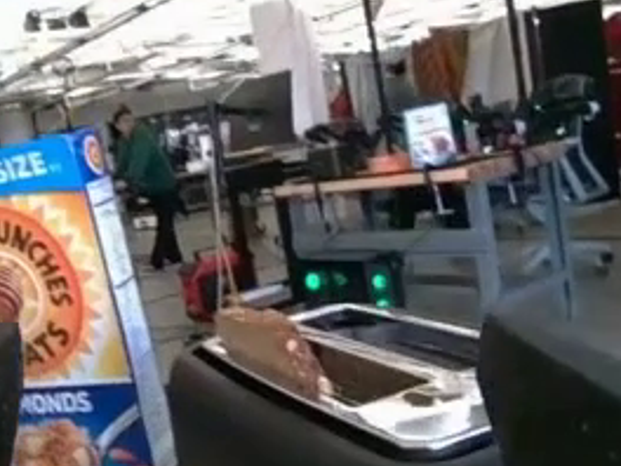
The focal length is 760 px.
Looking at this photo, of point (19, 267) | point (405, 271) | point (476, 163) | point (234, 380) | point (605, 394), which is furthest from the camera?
point (405, 271)

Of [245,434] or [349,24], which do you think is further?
[349,24]

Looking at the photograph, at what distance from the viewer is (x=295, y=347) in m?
0.317

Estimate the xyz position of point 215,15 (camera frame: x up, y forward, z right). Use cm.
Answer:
(165.5, 576.4, -73.5)

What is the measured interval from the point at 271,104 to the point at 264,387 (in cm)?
400.0

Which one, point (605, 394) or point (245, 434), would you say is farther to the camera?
point (245, 434)

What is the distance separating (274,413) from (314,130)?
3.874 metres

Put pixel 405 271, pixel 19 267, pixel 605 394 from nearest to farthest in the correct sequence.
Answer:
pixel 605 394 < pixel 19 267 < pixel 405 271

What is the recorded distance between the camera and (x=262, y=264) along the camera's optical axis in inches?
182.88

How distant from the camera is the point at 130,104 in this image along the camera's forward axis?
5.615m

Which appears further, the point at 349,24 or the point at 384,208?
the point at 349,24

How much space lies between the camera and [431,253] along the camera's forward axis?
3.572 metres

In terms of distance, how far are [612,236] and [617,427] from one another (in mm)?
5707

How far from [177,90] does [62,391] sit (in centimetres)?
532.1

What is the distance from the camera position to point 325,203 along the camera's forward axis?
13.840 ft

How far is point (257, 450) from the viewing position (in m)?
0.301

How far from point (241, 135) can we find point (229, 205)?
42.7 centimetres

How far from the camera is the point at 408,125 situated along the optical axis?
3.572 meters

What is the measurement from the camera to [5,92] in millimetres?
5347

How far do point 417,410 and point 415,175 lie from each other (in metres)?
3.211

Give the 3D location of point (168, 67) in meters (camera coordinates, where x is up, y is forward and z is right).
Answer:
(1.269, 5.737, -1.094)

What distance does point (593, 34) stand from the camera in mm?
5380

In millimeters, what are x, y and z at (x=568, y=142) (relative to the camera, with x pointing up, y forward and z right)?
(433, 3925, 1199)
